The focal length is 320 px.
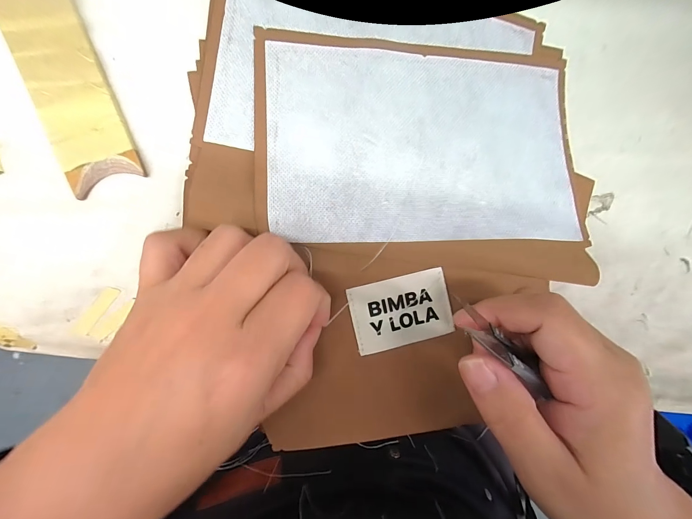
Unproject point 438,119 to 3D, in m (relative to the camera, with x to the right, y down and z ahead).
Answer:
(0.052, -0.079, 0.179)

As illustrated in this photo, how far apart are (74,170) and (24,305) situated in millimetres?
70

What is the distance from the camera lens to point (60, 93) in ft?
0.503

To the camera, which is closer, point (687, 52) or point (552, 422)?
point (552, 422)

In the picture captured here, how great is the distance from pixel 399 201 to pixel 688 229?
8.33 inches

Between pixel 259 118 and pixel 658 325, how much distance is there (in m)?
0.283

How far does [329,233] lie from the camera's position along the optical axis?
16.2 cm

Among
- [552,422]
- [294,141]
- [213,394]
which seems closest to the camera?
[213,394]

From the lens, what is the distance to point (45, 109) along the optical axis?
153 millimetres

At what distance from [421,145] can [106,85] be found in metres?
0.163

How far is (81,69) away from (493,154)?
218 millimetres

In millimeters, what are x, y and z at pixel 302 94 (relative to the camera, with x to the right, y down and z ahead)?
(-24, -89, 171)

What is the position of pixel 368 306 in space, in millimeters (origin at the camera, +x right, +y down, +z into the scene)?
(13, 27, 178)

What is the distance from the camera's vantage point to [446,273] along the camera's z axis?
0.184 meters

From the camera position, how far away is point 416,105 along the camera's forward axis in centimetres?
17.9

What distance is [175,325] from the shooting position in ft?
0.397

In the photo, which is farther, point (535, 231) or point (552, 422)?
point (535, 231)

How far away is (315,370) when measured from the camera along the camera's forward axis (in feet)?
0.587

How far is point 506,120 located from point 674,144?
13.3cm

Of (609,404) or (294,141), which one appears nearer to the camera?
(609,404)

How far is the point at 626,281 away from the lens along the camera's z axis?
209mm

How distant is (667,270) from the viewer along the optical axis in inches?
8.42

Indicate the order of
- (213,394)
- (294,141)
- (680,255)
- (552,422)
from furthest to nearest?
1. (680,255)
2. (294,141)
3. (552,422)
4. (213,394)
